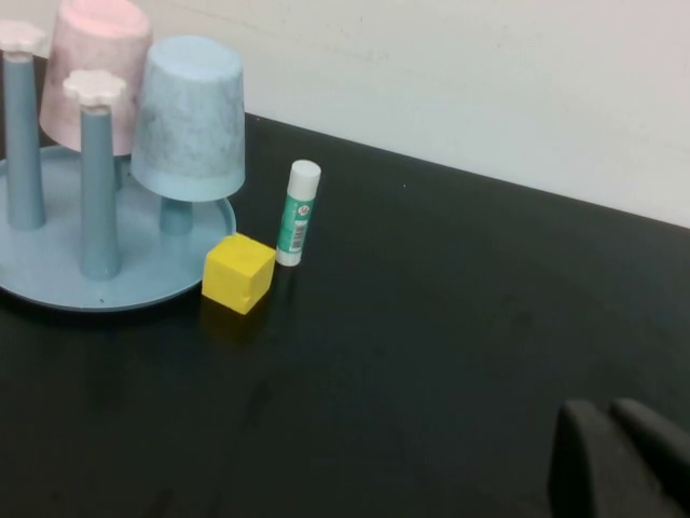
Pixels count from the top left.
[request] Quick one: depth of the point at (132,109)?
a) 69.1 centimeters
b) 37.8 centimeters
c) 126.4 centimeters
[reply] b) 37.8 centimeters
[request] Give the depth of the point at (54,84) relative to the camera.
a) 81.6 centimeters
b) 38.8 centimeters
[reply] b) 38.8 centimeters
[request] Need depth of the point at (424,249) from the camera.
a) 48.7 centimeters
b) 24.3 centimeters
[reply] a) 48.7 centimeters
